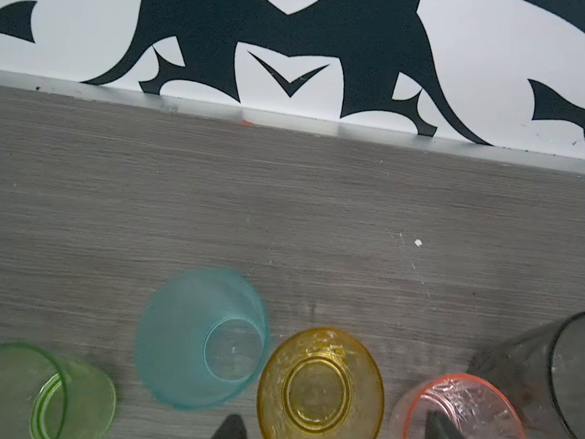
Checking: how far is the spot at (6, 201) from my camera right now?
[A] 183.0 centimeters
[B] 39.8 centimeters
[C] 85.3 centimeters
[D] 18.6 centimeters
B
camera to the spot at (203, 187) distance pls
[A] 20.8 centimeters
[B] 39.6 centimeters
B
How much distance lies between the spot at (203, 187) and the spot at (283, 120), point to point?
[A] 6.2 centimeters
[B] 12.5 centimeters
B
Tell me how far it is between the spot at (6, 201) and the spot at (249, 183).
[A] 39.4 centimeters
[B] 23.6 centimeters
B
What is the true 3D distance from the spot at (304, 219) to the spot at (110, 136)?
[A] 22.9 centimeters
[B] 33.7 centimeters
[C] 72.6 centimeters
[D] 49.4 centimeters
A
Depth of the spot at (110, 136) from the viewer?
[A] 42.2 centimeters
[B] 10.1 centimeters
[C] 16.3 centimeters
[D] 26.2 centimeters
A
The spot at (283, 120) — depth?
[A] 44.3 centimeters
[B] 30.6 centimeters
A
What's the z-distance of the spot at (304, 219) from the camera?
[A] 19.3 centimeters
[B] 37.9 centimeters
B
